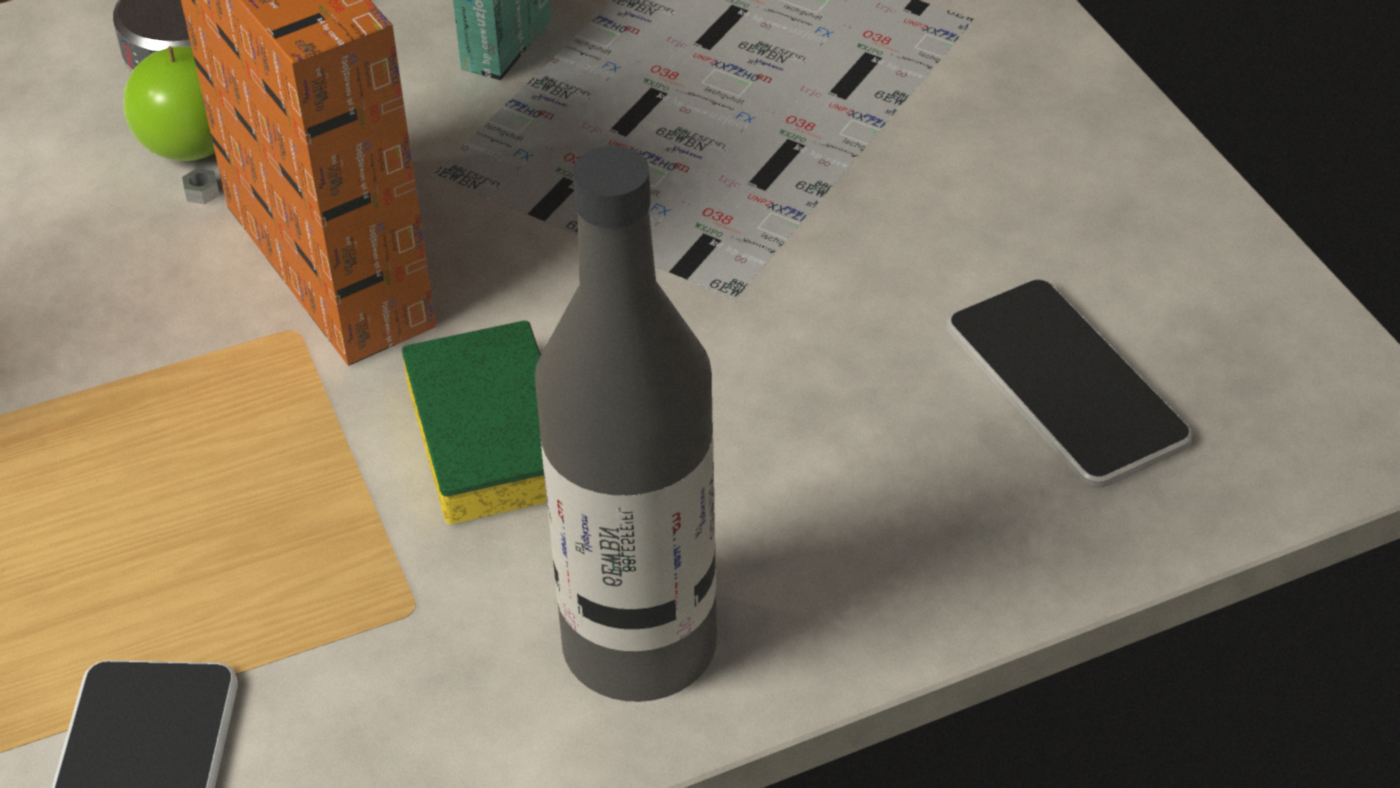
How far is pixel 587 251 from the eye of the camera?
2.989ft

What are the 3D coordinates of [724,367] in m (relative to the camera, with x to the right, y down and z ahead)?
(0.013, -0.014, 1.238)

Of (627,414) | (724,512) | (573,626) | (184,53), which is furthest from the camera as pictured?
(184,53)

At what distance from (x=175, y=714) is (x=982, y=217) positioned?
1.775 ft

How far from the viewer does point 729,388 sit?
1227 mm

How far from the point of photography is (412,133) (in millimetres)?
1378

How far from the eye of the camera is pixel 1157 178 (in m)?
1.338

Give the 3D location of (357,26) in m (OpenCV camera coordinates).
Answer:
(-0.167, -0.179, 1.109)

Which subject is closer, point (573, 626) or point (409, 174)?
point (573, 626)

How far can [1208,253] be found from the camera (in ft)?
4.243

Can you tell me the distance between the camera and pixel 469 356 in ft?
3.960

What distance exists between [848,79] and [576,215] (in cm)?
20.4

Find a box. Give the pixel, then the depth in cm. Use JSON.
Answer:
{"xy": [319, 159], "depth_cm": 113.8}

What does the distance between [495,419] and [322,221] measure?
0.135 meters

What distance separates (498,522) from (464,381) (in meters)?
0.081

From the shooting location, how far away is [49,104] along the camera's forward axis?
4.605 feet

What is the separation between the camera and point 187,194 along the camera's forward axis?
133.4 cm

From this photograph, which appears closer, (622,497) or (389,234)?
(622,497)
